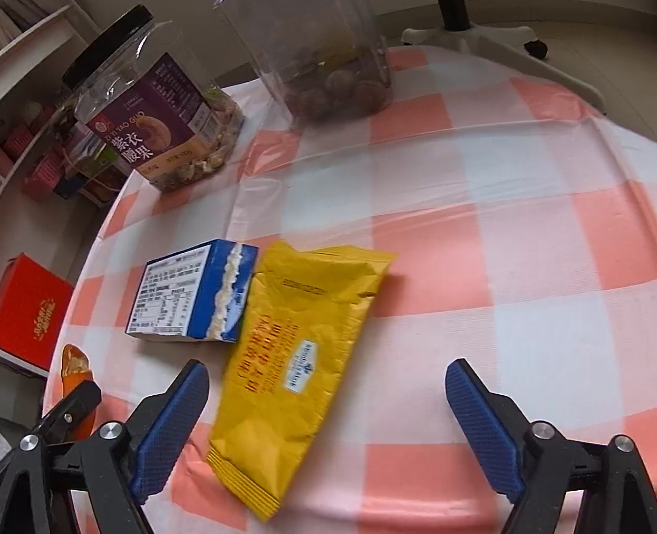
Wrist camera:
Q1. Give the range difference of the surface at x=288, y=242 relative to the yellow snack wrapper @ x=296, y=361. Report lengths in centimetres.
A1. It's 4.6 cm deeper.

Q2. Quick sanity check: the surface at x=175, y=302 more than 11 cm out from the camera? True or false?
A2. true

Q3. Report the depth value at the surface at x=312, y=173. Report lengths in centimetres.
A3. I'd estimate 21.2 cm.

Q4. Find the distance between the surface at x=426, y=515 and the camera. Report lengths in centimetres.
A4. The camera is 9.5 cm from the surface at x=426, y=515.

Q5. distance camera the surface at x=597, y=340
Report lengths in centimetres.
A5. 10.0 cm or so.

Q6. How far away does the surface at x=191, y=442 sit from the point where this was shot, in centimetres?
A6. The surface at x=191, y=442 sits about 14.8 cm away.

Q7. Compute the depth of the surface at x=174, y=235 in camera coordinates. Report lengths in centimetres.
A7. Around 24.9 cm.

